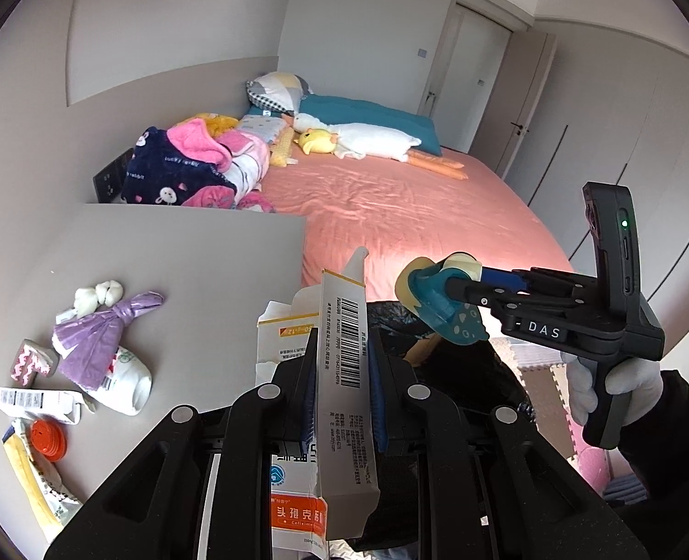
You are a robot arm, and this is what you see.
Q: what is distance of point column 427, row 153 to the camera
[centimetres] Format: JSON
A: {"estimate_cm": 182.1}
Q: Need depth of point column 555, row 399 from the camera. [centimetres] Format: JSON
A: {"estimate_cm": 112.7}
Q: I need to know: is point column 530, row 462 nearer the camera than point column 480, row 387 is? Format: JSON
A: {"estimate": true}
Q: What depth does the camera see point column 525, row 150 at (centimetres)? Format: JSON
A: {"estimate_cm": 218.2}
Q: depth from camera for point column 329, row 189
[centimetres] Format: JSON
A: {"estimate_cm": 115.8}
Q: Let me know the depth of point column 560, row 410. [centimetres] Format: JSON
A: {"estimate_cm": 107.4}
